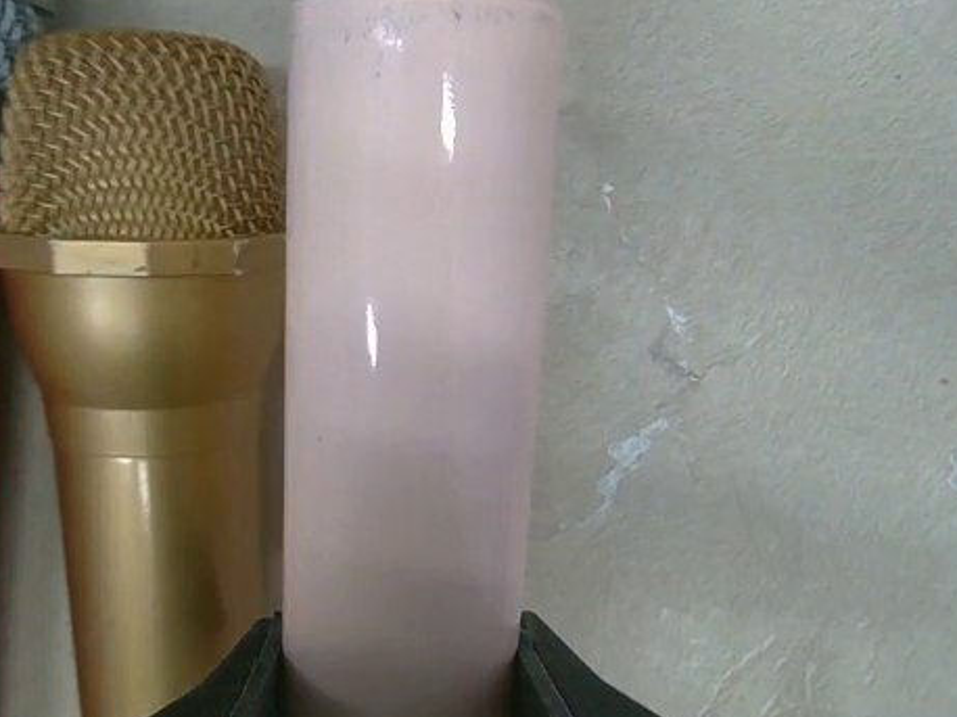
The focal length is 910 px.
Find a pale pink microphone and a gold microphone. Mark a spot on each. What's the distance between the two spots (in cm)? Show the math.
Pale pink microphone: at (427, 19), depth ~ 9.4 cm
Gold microphone: at (136, 241), depth ~ 12.9 cm
Difference in the image plane ~ 4.4 cm
Depth difference = 12.9 - 9.4 = 3.5 cm
Total distance = sqrt(difference in the image plane**2 + depth difference**2) = sqrt(4.4**2 + 3.5**2) = 5.6 cm
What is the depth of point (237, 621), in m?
0.16
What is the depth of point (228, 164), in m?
0.13
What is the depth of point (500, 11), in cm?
9.6
